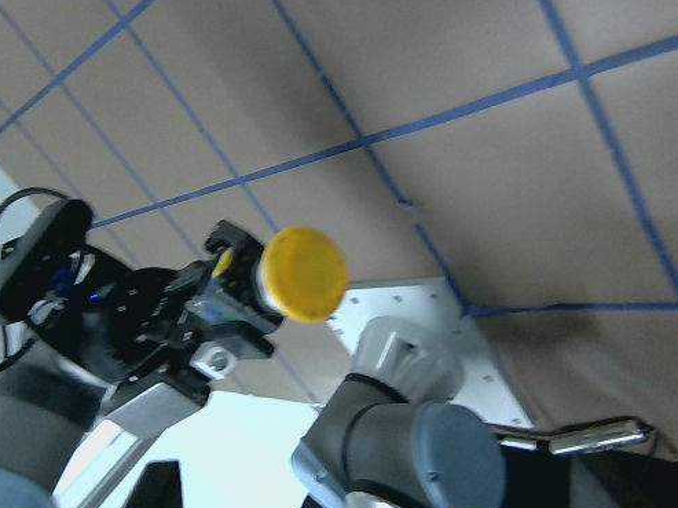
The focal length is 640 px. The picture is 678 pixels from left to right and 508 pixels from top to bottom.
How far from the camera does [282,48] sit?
0.648 meters

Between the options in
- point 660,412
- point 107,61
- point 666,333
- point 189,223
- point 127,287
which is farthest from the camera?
point 189,223

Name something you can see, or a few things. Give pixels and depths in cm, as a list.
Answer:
- cap (305, 274): 34.4 cm

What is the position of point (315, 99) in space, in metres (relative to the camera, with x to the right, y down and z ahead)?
(-0.025, -0.162, 0.667)

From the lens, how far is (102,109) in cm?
91.2

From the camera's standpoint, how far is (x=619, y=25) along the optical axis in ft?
1.455

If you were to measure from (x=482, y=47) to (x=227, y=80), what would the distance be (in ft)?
1.061

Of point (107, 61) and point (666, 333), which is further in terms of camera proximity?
point (107, 61)

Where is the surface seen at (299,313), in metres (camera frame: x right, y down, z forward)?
(-0.021, 0.031, 0.337)

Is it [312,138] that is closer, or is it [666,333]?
[666,333]

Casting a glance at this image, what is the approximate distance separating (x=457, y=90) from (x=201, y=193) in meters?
0.459

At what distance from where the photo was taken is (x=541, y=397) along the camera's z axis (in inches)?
30.00

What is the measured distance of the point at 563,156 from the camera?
1.764 feet

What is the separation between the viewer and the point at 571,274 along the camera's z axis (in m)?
0.618

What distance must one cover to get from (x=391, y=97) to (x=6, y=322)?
15.15 inches

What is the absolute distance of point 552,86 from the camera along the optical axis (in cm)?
50.3

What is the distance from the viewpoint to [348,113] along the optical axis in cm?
65.3

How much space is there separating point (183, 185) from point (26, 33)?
0.312m
